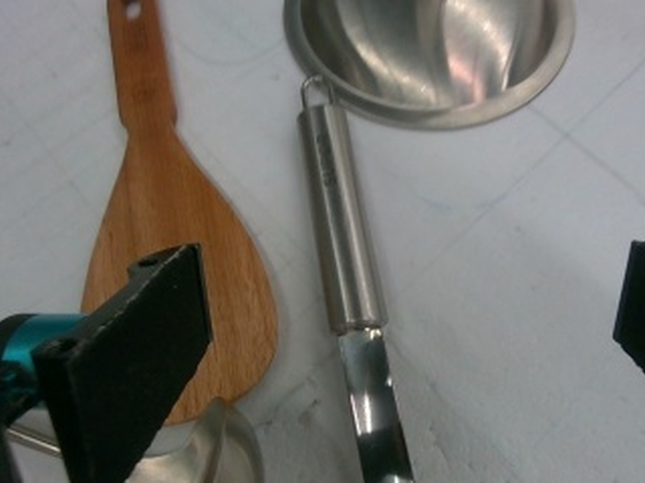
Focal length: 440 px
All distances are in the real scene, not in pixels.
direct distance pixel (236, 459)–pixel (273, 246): 8 cm
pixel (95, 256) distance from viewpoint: 18 cm
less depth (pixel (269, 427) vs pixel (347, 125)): Pixel (269, 427)
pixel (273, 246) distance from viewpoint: 18 cm
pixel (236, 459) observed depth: 15 cm
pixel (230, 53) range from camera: 22 cm
